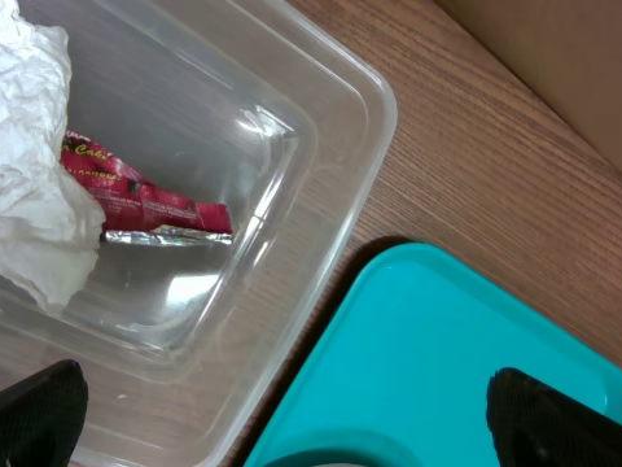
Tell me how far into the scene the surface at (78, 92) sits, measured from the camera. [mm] around 227 millimetres
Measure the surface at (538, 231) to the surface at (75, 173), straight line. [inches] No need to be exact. around 13 inches
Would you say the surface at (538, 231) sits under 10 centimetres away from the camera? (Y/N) N
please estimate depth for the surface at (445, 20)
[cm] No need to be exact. around 30 centimetres
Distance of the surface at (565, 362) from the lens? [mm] around 369 millimetres
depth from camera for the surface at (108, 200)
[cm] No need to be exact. around 22 centimetres
